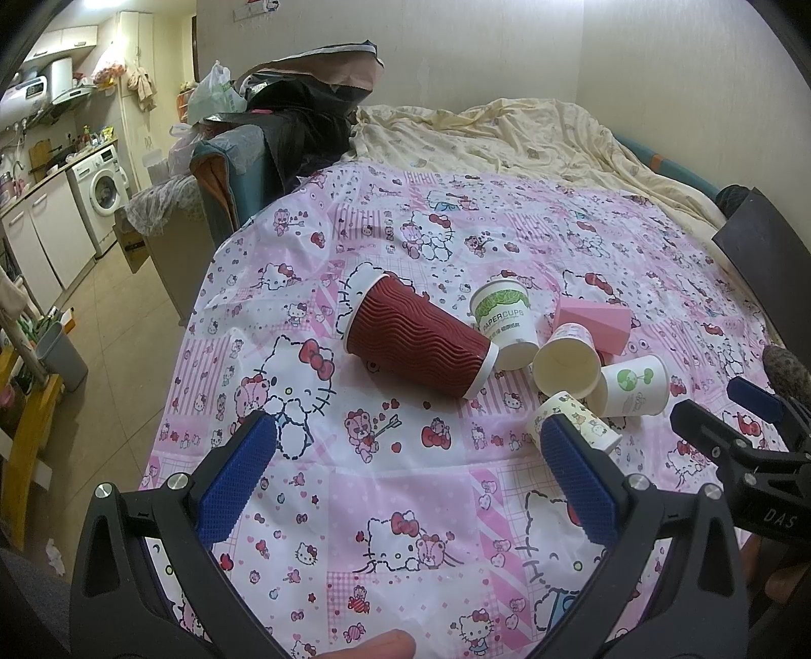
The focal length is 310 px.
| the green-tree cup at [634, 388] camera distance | 245mm |
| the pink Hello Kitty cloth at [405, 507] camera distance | 218mm |
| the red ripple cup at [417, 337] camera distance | 266mm |
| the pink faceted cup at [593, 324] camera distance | 323mm |
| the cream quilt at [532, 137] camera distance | 1125mm |
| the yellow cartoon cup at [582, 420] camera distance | 218mm |
